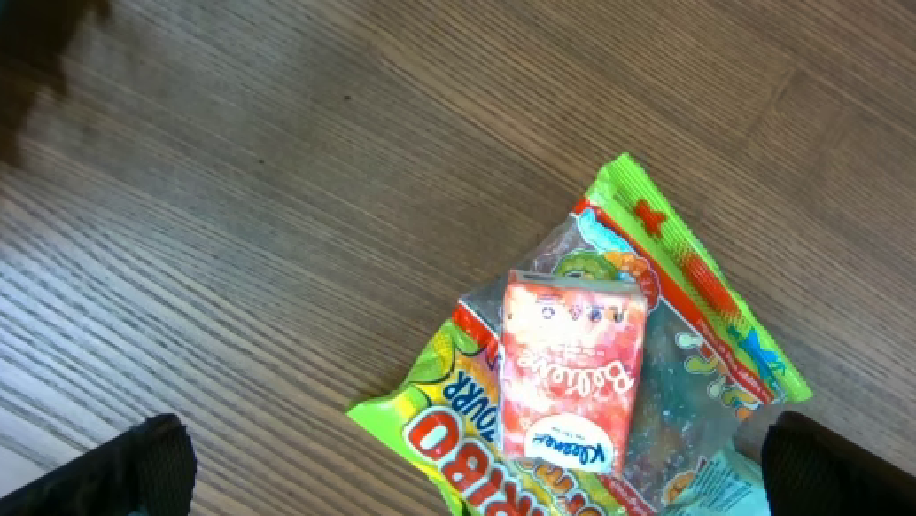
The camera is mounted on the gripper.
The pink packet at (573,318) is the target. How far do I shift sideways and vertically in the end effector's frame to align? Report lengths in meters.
0.033 m right, 0.044 m down
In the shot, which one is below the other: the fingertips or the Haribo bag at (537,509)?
The Haribo bag at (537,509)
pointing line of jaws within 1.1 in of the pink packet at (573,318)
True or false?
False
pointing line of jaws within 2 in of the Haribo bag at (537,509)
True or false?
False
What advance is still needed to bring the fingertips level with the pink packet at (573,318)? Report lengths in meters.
~0.104 m
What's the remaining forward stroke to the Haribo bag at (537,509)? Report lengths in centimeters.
~10.2 cm
